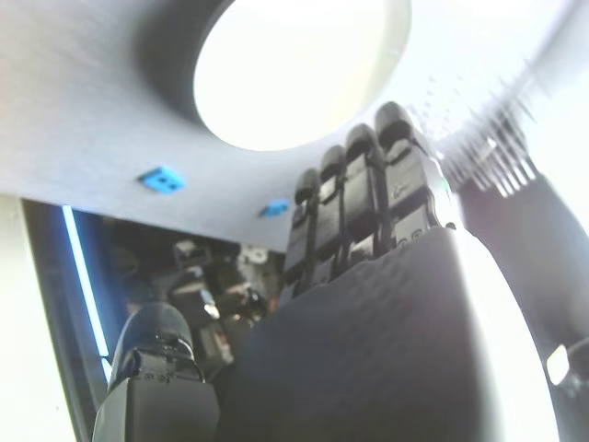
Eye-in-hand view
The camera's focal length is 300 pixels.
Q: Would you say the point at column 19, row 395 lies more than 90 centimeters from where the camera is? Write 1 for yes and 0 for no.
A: 0
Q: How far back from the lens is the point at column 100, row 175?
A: Its depth is about 28.7 centimeters.
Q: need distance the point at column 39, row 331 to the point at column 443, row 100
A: ~66.4 centimeters
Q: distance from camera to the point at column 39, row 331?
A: I'd say 42.5 centimeters.
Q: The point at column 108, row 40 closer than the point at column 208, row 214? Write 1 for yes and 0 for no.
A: 1
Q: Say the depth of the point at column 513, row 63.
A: Approximately 41.4 centimeters.
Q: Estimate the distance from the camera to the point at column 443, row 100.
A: Maybe 43.0 centimeters.
